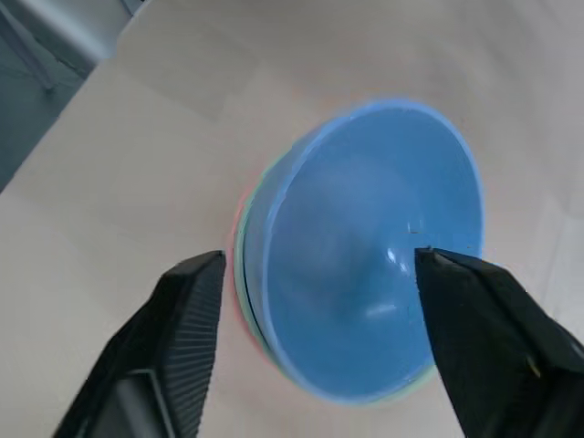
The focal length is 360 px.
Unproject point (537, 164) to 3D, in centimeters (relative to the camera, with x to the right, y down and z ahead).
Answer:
(24.5, -5.5, 34.5)

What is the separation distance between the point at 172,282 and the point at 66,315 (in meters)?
0.146

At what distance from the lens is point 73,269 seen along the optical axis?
0.616 feet

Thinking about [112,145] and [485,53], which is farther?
[485,53]

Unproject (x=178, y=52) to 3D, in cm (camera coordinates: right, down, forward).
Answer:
(-6.7, -10.3, 21.8)

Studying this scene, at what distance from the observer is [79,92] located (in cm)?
19.6

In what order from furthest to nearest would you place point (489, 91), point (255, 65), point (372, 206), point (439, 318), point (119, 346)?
point (489, 91), point (255, 65), point (372, 206), point (439, 318), point (119, 346)

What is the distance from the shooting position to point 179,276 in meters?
0.078

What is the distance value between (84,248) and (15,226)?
3.3 cm

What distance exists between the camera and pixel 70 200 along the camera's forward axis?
0.190 m

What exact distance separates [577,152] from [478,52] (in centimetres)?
16.3

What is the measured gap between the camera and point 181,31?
219 mm

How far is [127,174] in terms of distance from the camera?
0.202 metres

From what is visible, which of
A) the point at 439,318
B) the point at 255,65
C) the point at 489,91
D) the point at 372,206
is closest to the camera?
the point at 439,318

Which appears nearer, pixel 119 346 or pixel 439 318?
pixel 119 346

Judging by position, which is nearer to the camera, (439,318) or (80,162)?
(439,318)

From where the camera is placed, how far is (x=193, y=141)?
8.54 inches

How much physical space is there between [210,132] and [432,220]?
0.139m

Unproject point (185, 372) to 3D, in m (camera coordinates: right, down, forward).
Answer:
(-0.019, 0.028, 0.066)

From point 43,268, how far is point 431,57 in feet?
1.037

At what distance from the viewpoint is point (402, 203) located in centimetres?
17.4

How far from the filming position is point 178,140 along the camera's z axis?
0.214m

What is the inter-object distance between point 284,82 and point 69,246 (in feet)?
0.542
